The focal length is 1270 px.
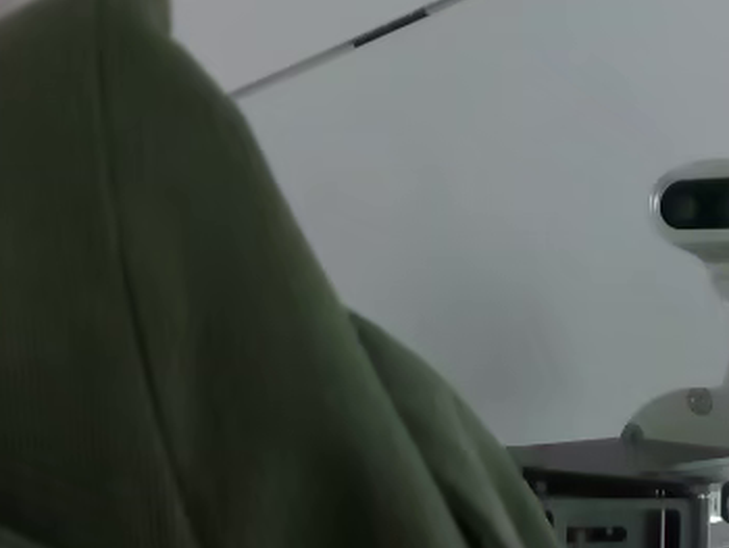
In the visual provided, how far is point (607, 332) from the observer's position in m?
0.637

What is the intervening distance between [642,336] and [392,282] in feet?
0.422

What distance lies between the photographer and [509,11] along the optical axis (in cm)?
62.1

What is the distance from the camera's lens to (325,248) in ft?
2.142

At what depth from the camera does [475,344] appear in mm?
648

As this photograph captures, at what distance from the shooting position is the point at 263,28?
2.099 ft

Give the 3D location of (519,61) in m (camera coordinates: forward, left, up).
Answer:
(0.624, -0.076, 0.104)

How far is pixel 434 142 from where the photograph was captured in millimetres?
636

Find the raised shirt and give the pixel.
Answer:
(36, 474)

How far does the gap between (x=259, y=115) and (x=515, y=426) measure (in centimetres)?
20.6

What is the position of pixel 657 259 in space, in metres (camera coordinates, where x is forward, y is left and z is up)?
(0.627, -0.145, 0.007)

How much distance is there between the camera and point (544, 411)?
0.648m

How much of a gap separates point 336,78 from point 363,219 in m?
0.073

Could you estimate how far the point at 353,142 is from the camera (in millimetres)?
642
